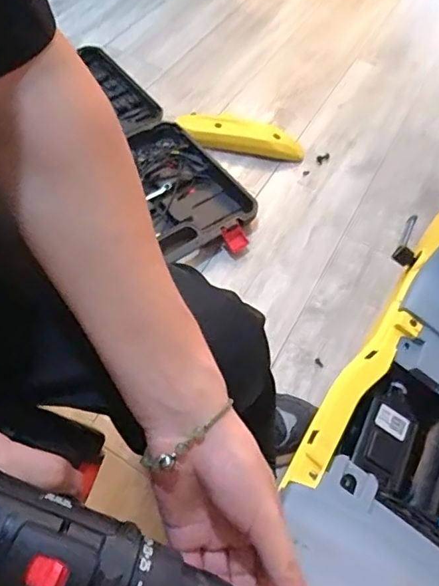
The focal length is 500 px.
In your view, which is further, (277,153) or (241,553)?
(277,153)

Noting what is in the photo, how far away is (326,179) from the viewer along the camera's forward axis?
43.61 inches

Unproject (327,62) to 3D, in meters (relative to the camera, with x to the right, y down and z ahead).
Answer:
(0.255, -0.549, 1.158)

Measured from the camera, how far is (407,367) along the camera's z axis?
606 mm

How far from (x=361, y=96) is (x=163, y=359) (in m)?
1.131

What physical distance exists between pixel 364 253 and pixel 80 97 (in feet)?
2.656

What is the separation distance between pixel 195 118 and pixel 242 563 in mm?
962

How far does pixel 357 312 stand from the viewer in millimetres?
946

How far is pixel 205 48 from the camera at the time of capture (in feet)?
4.333

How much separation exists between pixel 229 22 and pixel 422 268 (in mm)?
957

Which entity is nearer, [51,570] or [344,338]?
[51,570]

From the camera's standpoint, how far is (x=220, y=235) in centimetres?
95.7

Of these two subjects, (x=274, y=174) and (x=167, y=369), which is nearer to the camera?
(x=167, y=369)

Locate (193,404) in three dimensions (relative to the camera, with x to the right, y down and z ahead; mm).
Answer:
(-16, 65, 309)

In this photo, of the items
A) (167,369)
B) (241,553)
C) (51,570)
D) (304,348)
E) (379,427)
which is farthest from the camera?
(304,348)

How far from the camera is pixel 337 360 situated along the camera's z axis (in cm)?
89.6

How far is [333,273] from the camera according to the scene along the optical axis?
0.977 meters

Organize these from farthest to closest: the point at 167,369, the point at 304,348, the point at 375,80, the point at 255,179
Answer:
the point at 375,80, the point at 255,179, the point at 304,348, the point at 167,369

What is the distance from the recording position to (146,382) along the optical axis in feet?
1.002

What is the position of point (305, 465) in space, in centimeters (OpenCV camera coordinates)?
(8.4, 16.8, 52.5)

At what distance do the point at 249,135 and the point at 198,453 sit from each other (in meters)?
0.911

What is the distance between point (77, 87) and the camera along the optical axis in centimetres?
28.1

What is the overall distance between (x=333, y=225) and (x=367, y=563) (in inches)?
26.38
